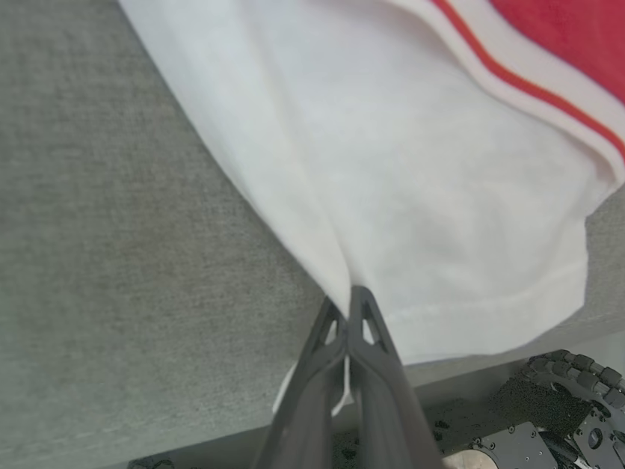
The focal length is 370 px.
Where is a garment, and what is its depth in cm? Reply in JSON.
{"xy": [425, 193], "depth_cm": 9.8}
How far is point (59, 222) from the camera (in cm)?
7.8
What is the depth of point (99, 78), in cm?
7.4
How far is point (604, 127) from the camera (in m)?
0.102
